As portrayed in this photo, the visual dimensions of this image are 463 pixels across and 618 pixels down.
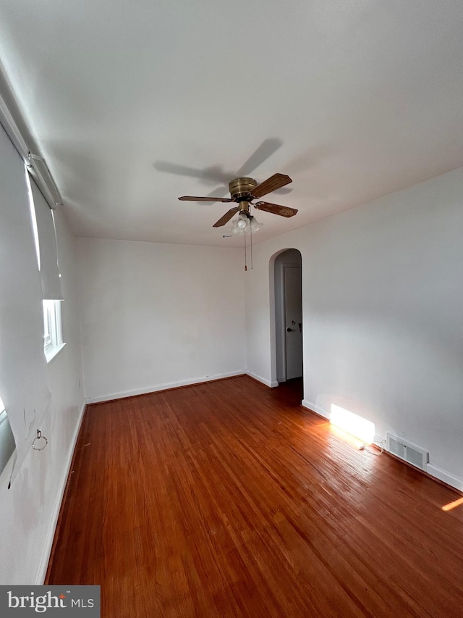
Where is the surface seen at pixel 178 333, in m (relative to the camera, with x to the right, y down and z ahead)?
(-0.93, 0.43, 4.25)

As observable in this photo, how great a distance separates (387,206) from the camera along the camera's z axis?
2.30 metres

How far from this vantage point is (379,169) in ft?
6.02

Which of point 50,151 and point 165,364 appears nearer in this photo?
point 50,151

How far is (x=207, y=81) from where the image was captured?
1.04 m

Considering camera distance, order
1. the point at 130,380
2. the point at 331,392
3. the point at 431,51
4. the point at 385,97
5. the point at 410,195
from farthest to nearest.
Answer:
the point at 130,380 → the point at 331,392 → the point at 410,195 → the point at 385,97 → the point at 431,51

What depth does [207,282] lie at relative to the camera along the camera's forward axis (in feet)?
14.6

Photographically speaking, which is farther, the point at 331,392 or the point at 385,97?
the point at 331,392

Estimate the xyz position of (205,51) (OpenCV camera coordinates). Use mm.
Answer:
(-100, -970, 913)

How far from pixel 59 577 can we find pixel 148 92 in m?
2.58

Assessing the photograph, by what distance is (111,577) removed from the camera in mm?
1376

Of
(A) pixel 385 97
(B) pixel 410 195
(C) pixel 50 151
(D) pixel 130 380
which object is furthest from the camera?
(D) pixel 130 380

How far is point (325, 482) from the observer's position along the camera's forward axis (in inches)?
79.9

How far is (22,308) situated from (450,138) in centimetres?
257

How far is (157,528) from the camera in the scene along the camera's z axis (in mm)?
1668

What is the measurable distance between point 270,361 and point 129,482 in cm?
268

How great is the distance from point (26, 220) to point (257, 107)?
134cm

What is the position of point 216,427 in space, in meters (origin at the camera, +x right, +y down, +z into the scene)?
(-0.18, 1.44, 2.94)

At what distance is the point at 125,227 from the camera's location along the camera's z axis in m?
3.13

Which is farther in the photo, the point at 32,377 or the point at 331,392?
the point at 331,392

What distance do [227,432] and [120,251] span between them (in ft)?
9.95

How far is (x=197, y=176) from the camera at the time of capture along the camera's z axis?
185 cm

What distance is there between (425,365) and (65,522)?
3086mm
